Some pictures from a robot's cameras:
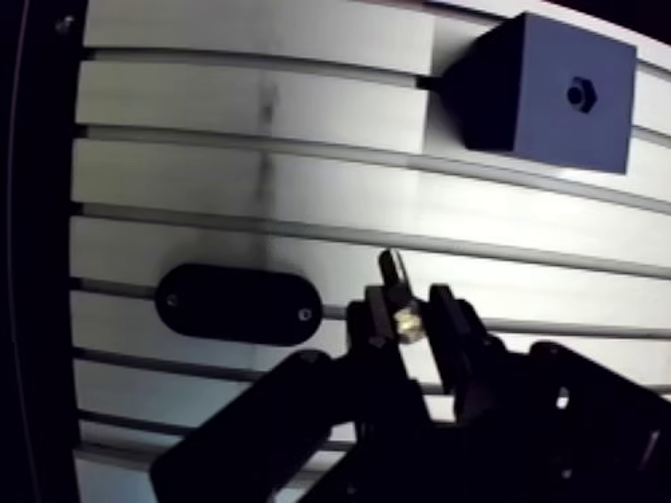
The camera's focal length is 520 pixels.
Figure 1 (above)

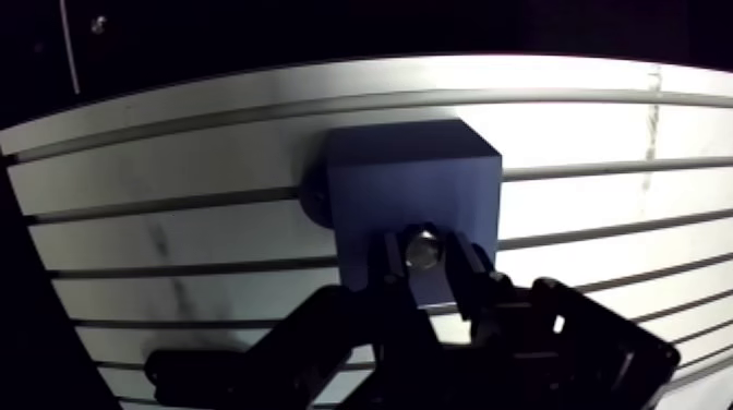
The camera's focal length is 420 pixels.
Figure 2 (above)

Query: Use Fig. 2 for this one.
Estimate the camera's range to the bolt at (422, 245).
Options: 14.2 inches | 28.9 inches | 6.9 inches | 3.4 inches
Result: 6.9 inches
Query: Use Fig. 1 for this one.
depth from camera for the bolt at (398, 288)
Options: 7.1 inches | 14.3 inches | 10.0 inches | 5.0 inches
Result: 7.1 inches
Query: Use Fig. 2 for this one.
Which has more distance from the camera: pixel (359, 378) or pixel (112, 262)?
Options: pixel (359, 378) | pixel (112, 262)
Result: pixel (359, 378)
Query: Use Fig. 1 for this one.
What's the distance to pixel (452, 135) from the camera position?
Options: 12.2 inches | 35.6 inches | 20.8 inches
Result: 12.2 inches
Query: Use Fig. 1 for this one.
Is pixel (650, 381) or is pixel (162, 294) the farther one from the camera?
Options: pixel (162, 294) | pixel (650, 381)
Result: pixel (650, 381)
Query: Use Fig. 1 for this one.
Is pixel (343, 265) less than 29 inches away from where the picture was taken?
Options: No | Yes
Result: Yes
